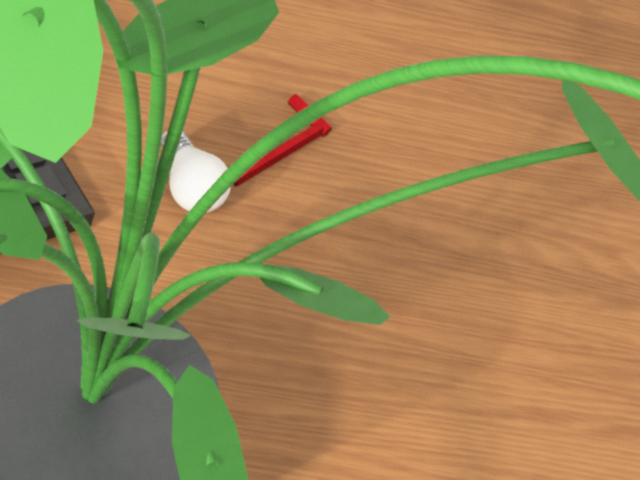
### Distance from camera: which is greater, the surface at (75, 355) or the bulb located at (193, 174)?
The bulb located at (193, 174).

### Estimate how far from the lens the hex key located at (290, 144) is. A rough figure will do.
Approximately 74 cm.

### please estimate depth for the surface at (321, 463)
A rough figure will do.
Approximately 65 cm.

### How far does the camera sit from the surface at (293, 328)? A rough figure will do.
Approximately 68 cm.

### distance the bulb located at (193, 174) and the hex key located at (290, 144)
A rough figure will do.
Approximately 7 cm.

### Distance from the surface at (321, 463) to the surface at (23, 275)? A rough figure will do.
Approximately 14 cm.

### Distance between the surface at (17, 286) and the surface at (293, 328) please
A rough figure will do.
Approximately 12 cm.

